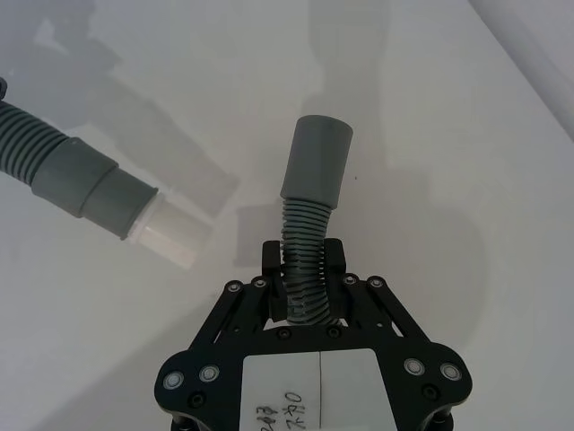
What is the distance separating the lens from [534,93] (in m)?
0.205

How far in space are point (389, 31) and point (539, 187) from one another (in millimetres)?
127

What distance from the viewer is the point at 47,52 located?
21.6 cm

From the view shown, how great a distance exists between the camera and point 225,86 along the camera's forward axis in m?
0.212

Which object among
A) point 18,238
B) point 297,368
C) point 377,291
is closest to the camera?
point 297,368

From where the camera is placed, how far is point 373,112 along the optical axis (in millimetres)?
207

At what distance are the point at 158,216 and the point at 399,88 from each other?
0.159 meters

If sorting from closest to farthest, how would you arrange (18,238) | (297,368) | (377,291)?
(297,368)
(377,291)
(18,238)

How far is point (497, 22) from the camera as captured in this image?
21.4 cm

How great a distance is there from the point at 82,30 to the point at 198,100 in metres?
0.089

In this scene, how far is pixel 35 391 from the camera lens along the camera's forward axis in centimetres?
18.1

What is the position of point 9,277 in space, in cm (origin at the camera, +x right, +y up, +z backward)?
(-15.2, -3.4, -18.9)

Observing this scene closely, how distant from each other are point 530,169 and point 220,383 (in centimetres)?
19.9

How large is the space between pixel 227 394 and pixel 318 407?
2.5 centimetres

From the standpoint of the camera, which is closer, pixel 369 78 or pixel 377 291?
pixel 377 291

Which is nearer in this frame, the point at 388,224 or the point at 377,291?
the point at 377,291

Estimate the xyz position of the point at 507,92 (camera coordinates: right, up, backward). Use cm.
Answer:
(12.9, 7.3, -20.5)

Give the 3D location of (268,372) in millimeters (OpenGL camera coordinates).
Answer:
(-6, -45, -102)

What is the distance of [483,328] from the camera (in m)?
0.185

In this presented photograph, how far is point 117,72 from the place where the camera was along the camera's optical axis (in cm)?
21.4

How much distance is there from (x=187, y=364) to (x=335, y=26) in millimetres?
207

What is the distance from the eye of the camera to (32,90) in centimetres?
21.1
